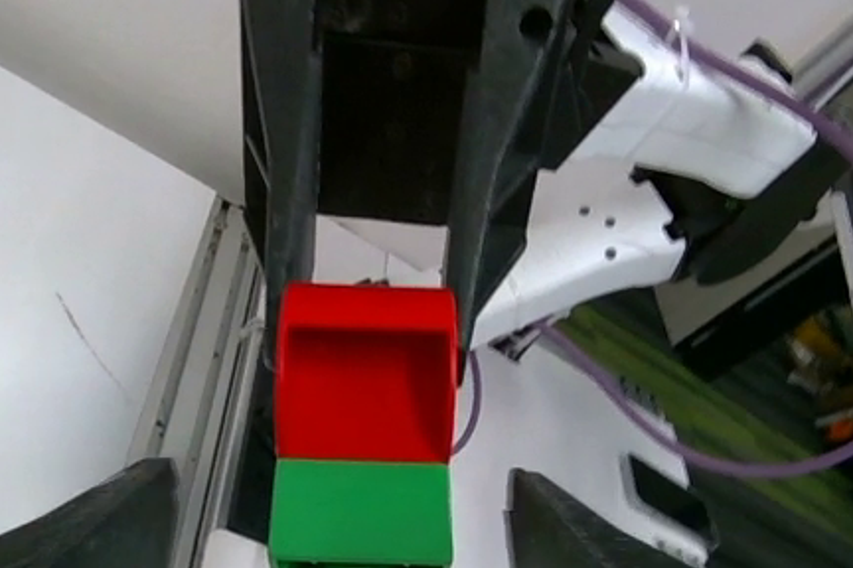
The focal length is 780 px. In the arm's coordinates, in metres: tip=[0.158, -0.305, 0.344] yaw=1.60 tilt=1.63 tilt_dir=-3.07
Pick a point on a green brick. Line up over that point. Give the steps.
Green brick: at (360, 529)
Going straight down, the gripper lands at: (335, 484)
Gap right in the image ≈ 0.001 m
Gap up in the image ≈ -0.016 m
Image right, in the arm's axes = (cos(yaw), sin(yaw)) = (cos(1.60), sin(1.60)) = (-0.029, 1.000)
Image up, in the arm's axes = (-sin(yaw), cos(yaw)) = (-1.000, -0.029)
Move = gap right × image right + gap up × image up = 0.001 × (-0.029, 1.000) + (-0.016) × (-1.000, -0.029) = (0.016, 0.001) m
Goal = tip + move = (0.158, -0.305) + (0.016, 0.001) = (0.174, -0.304) m
Length of the move = √(0.016² + 0.001²) = 0.016 m
Lined up already (within 0.02 m)? 0.016 < 0.02, so yes
